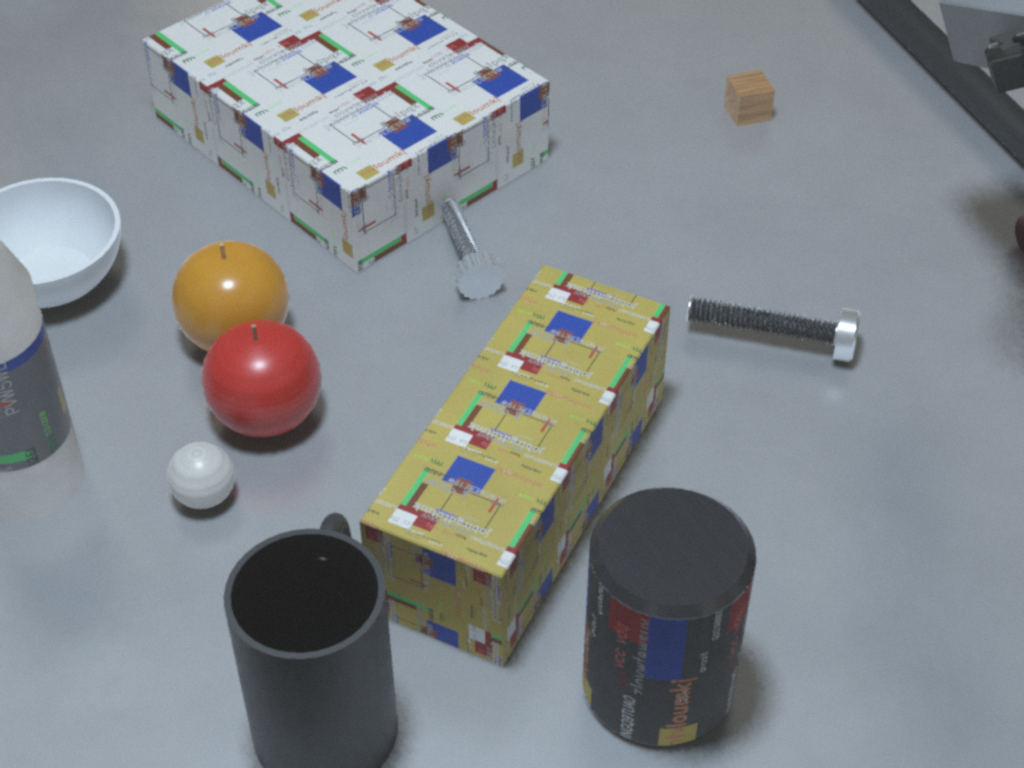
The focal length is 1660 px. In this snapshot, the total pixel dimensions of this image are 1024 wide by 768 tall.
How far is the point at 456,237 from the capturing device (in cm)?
101.5

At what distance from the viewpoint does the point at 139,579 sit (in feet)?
2.81

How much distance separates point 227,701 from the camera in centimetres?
80.5

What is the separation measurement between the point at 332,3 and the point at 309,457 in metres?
0.35

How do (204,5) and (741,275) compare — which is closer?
(741,275)

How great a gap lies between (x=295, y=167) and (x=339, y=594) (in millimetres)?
336

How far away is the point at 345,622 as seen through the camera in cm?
78.3

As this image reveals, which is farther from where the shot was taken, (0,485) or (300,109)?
(300,109)

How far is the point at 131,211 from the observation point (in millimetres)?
1059

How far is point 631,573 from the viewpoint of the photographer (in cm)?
72.2

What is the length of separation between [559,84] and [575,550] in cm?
41.0

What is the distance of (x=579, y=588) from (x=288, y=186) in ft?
1.10

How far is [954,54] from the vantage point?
91.7cm

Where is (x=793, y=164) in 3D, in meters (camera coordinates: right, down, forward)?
(0.185, -0.145, 1.092)

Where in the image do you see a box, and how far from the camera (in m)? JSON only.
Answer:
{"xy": [517, 462], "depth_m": 0.814}

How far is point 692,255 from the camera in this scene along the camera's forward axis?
103.0 cm

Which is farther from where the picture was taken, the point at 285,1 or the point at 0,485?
the point at 285,1

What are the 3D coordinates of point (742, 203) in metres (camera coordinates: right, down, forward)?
(0.148, -0.116, 1.064)
